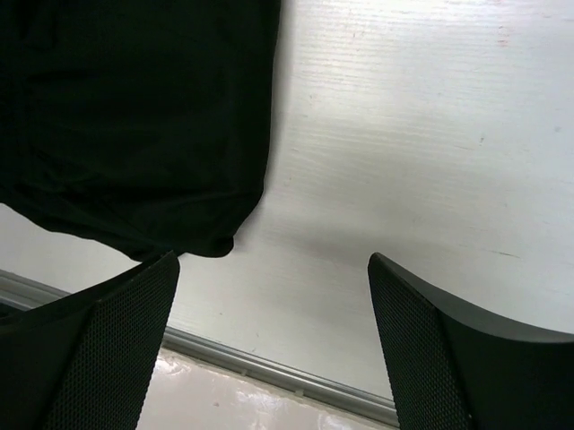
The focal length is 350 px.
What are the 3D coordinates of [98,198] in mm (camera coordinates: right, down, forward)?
(-156, -18, 288)

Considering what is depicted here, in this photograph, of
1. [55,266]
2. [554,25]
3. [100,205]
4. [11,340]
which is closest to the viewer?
[11,340]

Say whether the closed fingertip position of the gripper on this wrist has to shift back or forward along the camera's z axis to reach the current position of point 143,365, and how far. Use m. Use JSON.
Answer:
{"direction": "back", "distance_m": 0.035}

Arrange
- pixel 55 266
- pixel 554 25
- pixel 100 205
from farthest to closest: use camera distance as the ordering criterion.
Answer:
pixel 55 266 → pixel 100 205 → pixel 554 25

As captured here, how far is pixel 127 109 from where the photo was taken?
25.6 cm

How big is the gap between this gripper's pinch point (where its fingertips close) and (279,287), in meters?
0.144

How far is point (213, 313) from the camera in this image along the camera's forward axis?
1.059 feet

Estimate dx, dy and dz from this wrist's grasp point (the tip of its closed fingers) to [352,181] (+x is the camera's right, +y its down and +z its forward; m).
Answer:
(0.050, -0.043, 0.086)

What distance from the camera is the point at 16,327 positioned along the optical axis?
7.1 centimetres

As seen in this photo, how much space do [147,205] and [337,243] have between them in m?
0.149

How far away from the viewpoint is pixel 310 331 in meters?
0.296

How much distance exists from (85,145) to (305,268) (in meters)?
0.197

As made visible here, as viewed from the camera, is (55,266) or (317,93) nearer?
(317,93)

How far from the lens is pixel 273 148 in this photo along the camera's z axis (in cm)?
24.2

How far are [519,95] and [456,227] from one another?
8.3 cm

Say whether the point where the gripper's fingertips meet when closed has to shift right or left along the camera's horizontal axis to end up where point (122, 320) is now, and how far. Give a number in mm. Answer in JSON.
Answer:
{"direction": "left", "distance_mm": 41}

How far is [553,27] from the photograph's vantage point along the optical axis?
174 mm

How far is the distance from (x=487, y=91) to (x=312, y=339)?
22.2 centimetres

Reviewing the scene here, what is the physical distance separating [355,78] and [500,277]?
0.525ft

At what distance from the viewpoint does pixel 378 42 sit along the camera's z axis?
198 mm

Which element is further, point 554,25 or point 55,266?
point 55,266

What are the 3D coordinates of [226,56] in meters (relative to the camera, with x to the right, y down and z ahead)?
(-0.037, -0.101, 0.215)

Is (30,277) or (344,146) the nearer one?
(344,146)

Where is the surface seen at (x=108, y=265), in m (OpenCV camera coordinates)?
(-0.174, 0.044, 0.341)

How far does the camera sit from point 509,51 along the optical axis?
0.182 metres

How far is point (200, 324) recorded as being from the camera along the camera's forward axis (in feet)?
1.096

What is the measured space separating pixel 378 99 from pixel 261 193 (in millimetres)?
102
